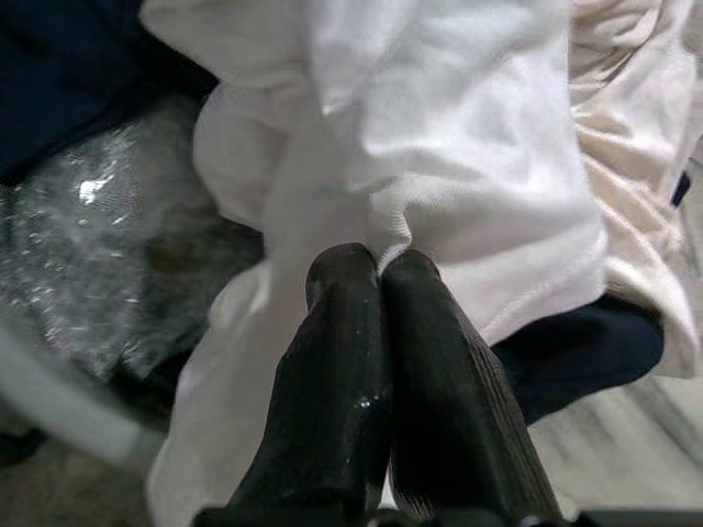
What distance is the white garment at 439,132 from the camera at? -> About 3.9 inches.
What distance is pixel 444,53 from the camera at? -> About 4.1 inches.
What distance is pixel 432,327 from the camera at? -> About 2.7 inches.
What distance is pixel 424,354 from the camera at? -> About 2.5 inches.
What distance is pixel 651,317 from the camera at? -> About 7.7 inches.
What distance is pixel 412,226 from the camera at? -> About 3.7 inches.
